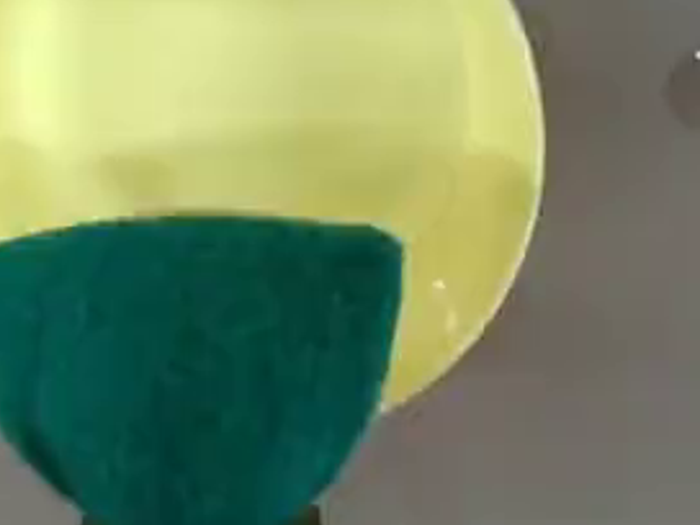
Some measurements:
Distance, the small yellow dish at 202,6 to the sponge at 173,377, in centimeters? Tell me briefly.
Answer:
My estimate is 9.3 centimetres.
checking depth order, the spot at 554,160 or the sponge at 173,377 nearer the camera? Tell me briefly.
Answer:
That would be the sponge at 173,377.
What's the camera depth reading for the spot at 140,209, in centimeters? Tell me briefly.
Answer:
Roughly 21.5 centimetres.
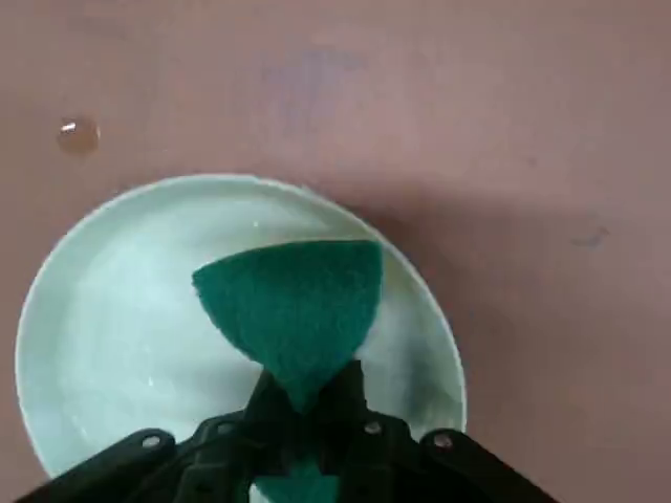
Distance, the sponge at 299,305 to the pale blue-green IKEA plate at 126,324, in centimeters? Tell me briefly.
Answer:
My estimate is 9.1 centimetres.
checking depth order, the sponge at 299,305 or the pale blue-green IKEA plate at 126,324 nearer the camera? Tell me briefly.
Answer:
That would be the sponge.
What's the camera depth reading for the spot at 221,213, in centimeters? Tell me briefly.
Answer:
Roughly 16.0 centimetres.
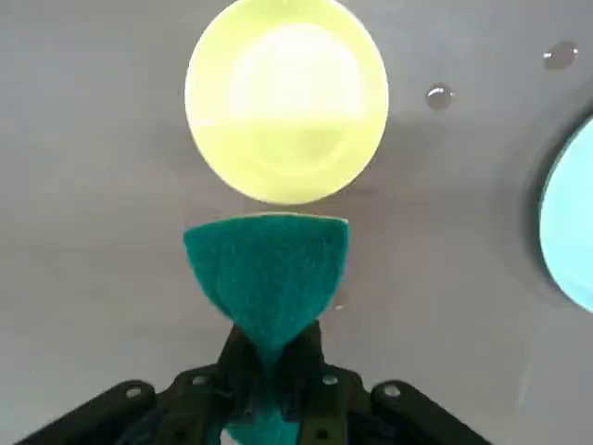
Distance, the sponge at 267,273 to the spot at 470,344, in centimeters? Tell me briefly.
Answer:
My estimate is 24.6 centimetres.
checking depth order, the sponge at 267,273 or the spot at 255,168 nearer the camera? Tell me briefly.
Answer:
That would be the sponge at 267,273.
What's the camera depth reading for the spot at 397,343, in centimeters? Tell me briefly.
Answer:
Roughly 31.0 centimetres.
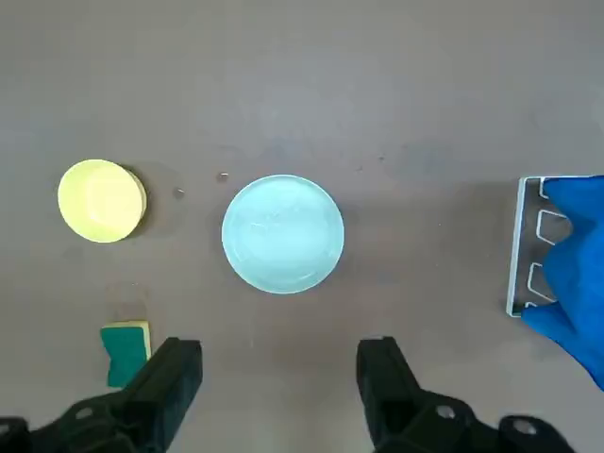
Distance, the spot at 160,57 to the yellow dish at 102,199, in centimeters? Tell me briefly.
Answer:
My estimate is 22.9 centimetres.
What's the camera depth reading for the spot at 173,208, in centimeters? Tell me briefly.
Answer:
Roughly 56.2 centimetres.
